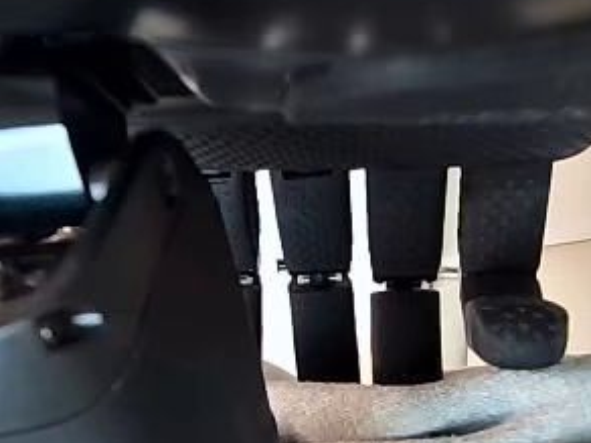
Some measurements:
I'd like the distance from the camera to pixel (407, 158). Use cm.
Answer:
Along the camera's viewing axis, pixel (407, 158) is 9.4 cm out.
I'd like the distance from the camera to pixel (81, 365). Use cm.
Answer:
Along the camera's viewing axis, pixel (81, 365) is 4.8 cm out.
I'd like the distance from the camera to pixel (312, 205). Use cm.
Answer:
Along the camera's viewing axis, pixel (312, 205) is 13.6 cm out.
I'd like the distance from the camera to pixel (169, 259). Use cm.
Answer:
Along the camera's viewing axis, pixel (169, 259) is 5.7 cm out.
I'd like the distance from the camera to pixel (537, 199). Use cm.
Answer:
Along the camera's viewing axis, pixel (537, 199) is 11.9 cm out.
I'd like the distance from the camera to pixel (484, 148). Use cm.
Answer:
Along the camera's viewing axis, pixel (484, 148) is 9.1 cm out.
